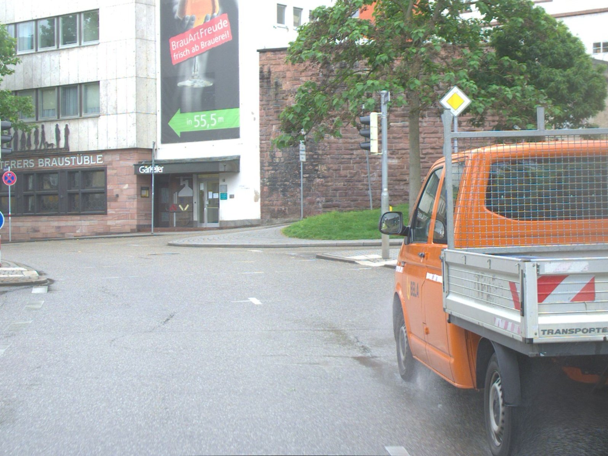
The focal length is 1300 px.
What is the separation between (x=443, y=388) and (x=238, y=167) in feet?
152

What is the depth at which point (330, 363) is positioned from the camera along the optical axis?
12.1m

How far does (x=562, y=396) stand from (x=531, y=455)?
35cm

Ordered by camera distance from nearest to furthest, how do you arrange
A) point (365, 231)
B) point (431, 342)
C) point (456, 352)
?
point (456, 352), point (431, 342), point (365, 231)

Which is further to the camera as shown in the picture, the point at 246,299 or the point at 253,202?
the point at 253,202

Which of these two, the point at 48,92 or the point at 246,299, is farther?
the point at 48,92

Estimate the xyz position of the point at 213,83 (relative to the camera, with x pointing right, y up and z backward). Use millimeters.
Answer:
(-3985, 6350, -57273)

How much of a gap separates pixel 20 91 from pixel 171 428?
5216 cm

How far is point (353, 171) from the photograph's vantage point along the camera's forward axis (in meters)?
53.7

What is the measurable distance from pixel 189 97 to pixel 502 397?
51049mm

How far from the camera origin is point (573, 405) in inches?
260

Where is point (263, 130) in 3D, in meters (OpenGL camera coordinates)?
(-1.75, 4.16, -55.72)

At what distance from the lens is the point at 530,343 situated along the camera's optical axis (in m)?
6.35

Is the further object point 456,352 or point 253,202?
point 253,202

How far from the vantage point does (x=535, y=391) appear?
22.2 feet

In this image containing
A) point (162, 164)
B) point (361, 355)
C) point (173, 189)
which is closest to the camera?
point (361, 355)

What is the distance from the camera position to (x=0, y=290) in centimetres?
2184

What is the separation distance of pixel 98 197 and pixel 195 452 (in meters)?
54.1

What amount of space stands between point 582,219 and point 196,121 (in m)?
50.5

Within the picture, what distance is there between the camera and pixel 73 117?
61.2m

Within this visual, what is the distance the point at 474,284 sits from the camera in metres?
8.00

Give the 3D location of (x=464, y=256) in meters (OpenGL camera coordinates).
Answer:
(1.05, -0.18, -8.49)

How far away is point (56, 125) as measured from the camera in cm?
6195
